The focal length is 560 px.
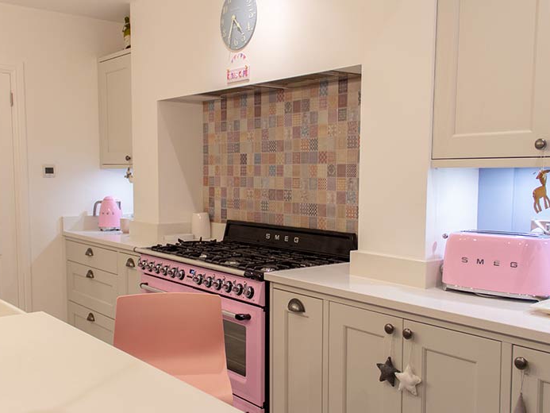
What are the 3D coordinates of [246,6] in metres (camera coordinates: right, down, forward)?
(-0.15, -1.03, 2.90)

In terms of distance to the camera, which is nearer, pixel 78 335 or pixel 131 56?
pixel 78 335

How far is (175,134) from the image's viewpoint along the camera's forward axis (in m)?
3.72

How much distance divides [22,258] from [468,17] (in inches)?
138

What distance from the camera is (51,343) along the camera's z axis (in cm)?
151

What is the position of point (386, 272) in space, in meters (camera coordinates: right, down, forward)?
(0.45, 0.27, 2.28)

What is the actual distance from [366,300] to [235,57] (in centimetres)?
159

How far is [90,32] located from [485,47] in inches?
132

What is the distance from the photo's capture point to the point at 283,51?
271 centimetres

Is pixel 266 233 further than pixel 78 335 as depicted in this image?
Yes

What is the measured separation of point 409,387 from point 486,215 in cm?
83

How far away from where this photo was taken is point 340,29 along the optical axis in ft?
7.99

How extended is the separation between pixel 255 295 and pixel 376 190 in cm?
71

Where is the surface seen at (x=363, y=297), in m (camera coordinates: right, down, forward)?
(0.32, 0.33, 2.03)

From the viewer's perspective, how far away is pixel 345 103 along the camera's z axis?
2.88m

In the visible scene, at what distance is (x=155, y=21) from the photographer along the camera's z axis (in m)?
3.62

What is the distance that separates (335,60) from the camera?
2.47 m

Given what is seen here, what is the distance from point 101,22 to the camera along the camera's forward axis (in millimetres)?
4416

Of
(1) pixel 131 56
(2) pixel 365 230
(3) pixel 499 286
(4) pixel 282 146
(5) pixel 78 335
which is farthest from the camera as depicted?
(1) pixel 131 56

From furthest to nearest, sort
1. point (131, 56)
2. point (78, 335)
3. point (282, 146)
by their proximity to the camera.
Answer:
point (131, 56) → point (282, 146) → point (78, 335)

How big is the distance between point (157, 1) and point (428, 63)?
83.9 inches

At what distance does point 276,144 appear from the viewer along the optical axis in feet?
10.8

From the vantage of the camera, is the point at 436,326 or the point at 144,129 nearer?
the point at 436,326
